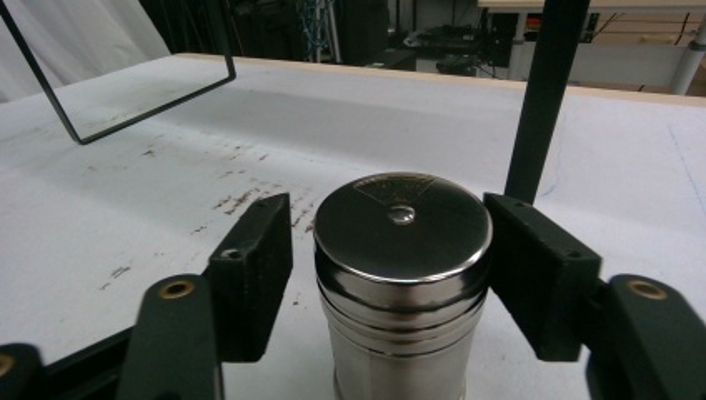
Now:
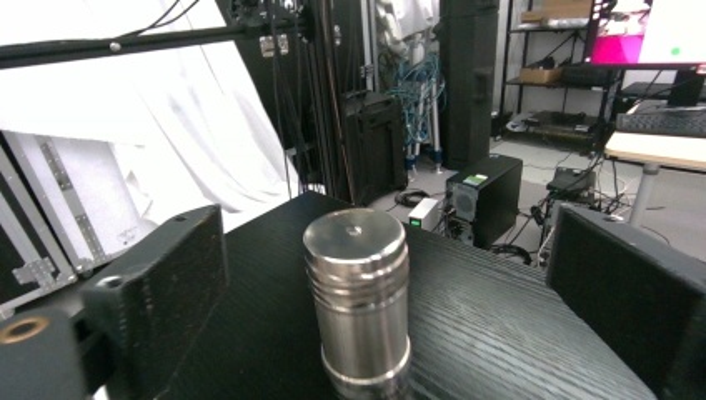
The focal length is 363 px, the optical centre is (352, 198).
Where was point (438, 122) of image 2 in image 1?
[336, 29]
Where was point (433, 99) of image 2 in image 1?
[329, 3]
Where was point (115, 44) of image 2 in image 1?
out of view
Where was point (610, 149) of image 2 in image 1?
[483, 2]
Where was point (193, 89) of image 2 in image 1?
out of view
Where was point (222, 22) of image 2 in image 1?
out of view
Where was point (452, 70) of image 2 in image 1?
out of view
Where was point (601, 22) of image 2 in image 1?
out of view
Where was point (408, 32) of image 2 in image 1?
out of view
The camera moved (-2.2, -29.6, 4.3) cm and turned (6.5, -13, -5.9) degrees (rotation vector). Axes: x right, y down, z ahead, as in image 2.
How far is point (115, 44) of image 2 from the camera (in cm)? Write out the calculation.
Match in image 1: out of view, so can't triangulate
Estimated depth ≈ 88.1 cm
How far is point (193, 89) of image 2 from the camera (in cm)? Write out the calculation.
Match in image 1: out of view, so can't triangulate
Estimated depth ≈ 165.7 cm
